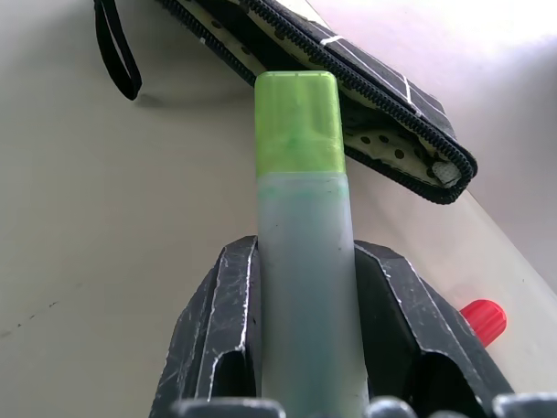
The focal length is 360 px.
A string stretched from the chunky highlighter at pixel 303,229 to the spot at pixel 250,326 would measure 0.031 m.
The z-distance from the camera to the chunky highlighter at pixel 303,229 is 0.086 m.
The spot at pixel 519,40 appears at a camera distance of 0.292 m.
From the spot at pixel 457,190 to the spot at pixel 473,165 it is 0.014 m.
